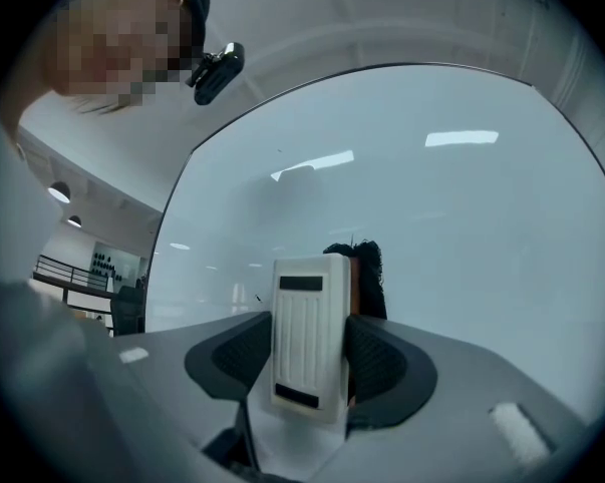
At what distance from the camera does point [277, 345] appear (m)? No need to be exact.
Somewhere near 0.09 meters.
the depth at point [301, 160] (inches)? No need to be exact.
It's roughly 7 inches from the lens.
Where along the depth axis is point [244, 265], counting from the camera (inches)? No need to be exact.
It's about 6 inches away.
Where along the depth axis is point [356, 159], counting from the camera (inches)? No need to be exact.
Close to 6 inches.
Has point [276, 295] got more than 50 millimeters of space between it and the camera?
Yep.
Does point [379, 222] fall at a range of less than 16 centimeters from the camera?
Yep.
